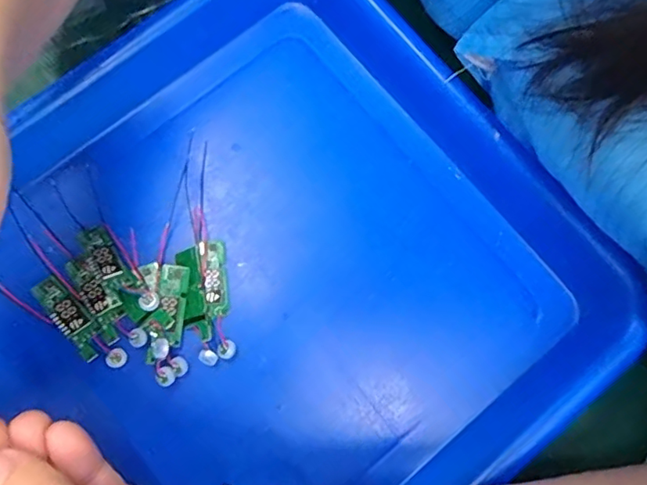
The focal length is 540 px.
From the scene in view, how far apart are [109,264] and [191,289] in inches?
1.42

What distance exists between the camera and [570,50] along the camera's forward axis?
0.178 meters

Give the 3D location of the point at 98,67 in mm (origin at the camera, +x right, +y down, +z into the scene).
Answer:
(-101, -78, 239)

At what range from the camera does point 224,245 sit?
245 mm

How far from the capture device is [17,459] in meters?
0.150

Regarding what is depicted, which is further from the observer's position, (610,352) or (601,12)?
(610,352)

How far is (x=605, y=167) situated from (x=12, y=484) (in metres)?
0.209

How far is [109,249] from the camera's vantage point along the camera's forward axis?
23.4cm

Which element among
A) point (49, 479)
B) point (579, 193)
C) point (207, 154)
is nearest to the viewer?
point (49, 479)

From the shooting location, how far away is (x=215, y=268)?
0.786 feet

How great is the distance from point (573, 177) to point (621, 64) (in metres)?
0.049

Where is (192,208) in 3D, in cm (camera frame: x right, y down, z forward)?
(-6.1, -1.6, 24.9)

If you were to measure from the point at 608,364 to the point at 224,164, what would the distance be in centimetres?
18.8

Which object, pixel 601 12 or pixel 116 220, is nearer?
pixel 601 12

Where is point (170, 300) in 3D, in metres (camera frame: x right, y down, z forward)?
(-0.066, 0.025, 0.230)

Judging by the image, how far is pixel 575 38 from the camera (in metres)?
0.175

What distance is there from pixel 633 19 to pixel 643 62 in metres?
0.013

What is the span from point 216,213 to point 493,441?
0.508 feet

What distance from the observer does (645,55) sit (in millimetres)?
158

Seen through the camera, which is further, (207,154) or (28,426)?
(207,154)

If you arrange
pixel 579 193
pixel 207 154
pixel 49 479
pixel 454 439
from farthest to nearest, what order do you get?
pixel 207 154 > pixel 454 439 > pixel 579 193 > pixel 49 479

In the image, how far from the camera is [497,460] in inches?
8.33

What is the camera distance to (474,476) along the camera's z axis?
0.211 metres
